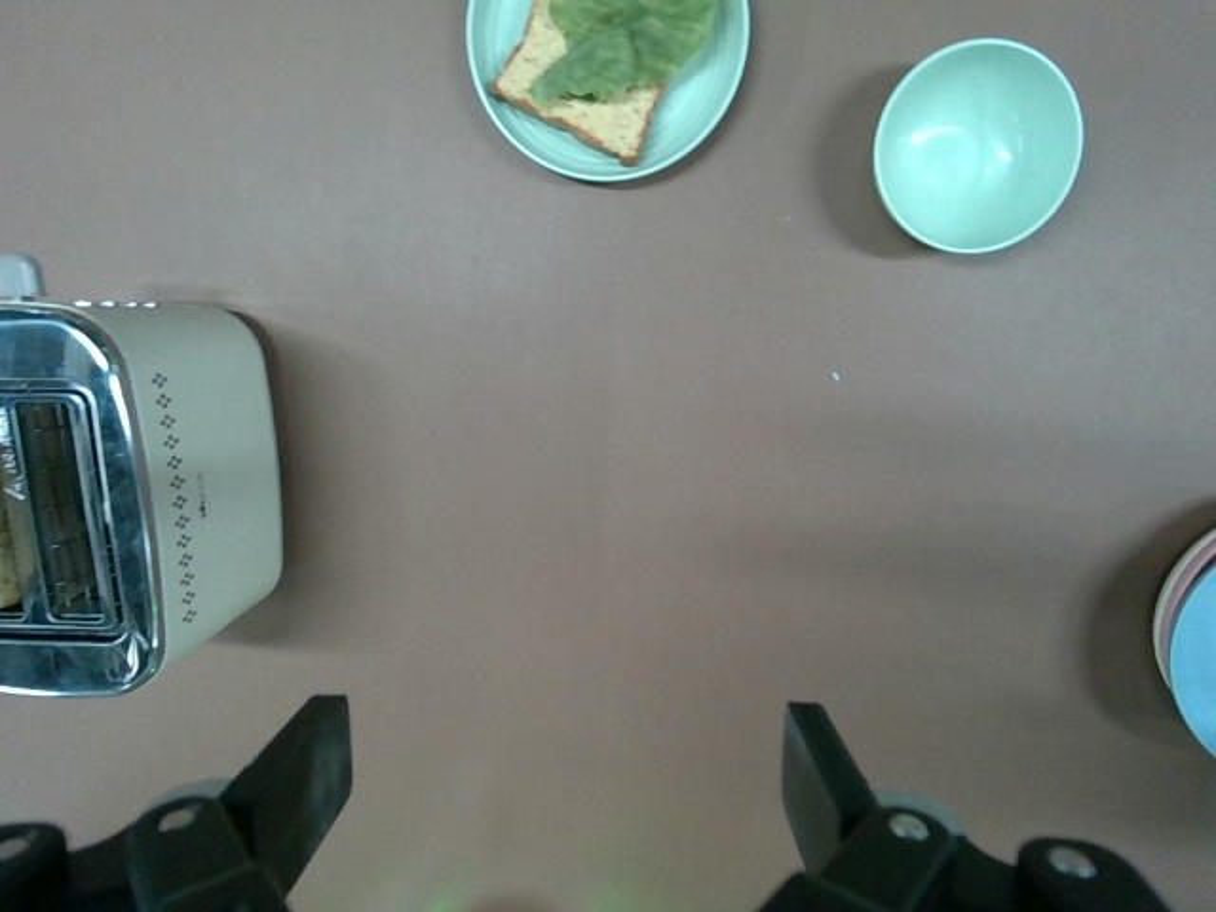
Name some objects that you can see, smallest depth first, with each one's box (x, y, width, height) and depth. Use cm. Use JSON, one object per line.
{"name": "white toaster", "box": [0, 256, 281, 439], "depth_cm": 44.0}
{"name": "bread slice", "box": [0, 494, 23, 118], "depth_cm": 46.1}
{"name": "green lettuce leaf", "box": [532, 0, 184, 104], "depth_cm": 49.7}
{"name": "mint green bowl", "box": [874, 38, 209, 215], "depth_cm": 52.0}
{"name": "bread slice", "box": [490, 0, 173, 165], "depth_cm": 52.4}
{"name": "light green plate", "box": [466, 0, 284, 182], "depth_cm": 53.3}

